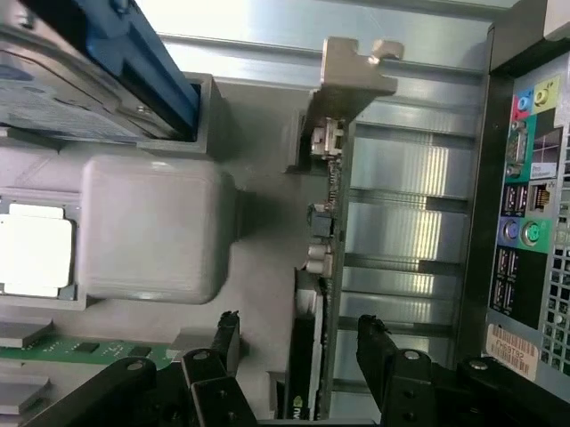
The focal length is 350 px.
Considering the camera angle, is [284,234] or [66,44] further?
[284,234]

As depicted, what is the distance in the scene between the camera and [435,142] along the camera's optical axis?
0.216 m

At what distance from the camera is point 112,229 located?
6.6 centimetres

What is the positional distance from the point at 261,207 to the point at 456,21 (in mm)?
166

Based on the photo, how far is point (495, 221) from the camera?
19.9cm

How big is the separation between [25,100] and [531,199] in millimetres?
223

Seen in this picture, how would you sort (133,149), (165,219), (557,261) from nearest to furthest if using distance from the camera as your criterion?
1. (165,219)
2. (557,261)
3. (133,149)

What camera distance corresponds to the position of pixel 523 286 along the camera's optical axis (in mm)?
176

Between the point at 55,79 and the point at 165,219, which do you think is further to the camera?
the point at 55,79

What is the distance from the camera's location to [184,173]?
6.7cm

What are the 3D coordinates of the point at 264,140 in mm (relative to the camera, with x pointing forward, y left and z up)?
(208, 12, 45)

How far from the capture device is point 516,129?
189 mm

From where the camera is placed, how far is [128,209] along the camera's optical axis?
0.066 m

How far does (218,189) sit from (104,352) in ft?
0.569

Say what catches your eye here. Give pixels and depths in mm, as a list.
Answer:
- gpu (326, 222): 136 mm

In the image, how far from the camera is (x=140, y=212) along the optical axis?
0.217 ft

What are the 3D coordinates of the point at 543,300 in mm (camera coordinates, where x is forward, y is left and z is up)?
(163, -122, -39)

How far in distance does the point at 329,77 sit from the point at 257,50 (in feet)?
0.472
